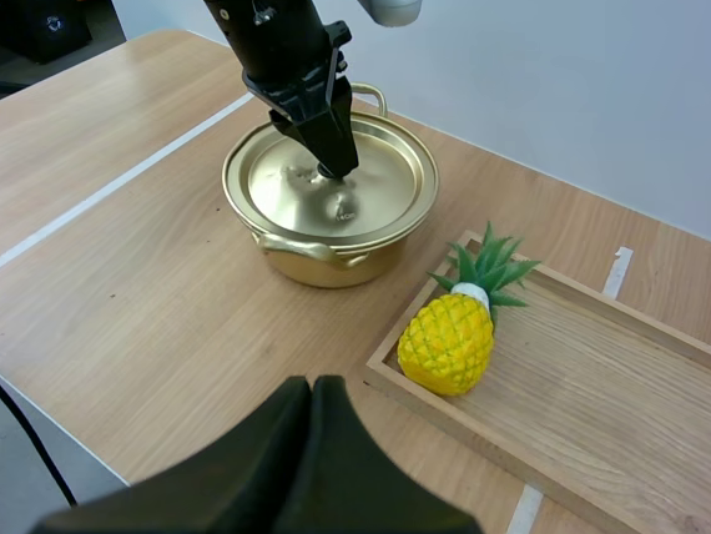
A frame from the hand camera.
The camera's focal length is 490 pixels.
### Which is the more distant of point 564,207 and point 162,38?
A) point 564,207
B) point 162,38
B

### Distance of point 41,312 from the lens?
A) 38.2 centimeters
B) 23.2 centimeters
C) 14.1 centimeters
A

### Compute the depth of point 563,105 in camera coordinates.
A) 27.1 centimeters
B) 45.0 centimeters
B

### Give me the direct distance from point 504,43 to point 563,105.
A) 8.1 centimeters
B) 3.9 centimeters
A

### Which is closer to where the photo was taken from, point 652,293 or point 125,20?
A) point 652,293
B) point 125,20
A

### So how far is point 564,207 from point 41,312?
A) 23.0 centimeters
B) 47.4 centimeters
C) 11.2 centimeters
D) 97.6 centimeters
B

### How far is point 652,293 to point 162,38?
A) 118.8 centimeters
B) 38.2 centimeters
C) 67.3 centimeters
C

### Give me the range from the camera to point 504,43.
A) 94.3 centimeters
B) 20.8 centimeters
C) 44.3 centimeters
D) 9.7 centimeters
C

